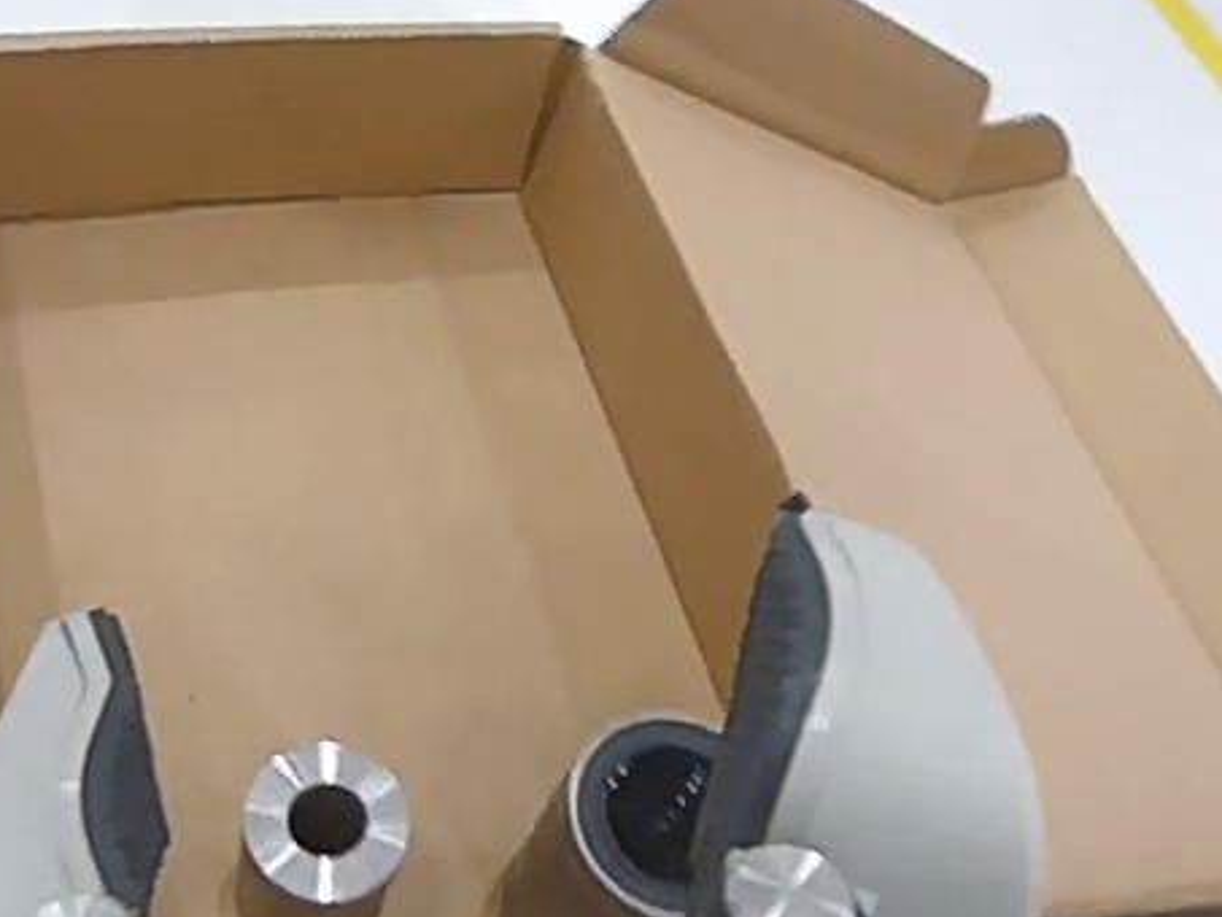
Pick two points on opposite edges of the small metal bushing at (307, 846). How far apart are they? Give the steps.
Real span: about 3.6 cm
Endpoints: (241, 815), (387, 885)
Apparent span = sqrt((387 - 241)^2 + (885 - 815)^2) = 162 px
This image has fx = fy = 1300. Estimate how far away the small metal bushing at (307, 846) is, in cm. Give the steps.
Depth = focal length * real span / apparent span = 1300 * 3.6 / 162 = 28.9 cm
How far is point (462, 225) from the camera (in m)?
0.458
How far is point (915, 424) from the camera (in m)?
0.401
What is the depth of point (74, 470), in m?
0.381
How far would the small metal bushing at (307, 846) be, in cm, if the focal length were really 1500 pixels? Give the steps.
Depth = focal length * real span / apparent span = 1500 * 3.6 / 162 = 33.3 cm
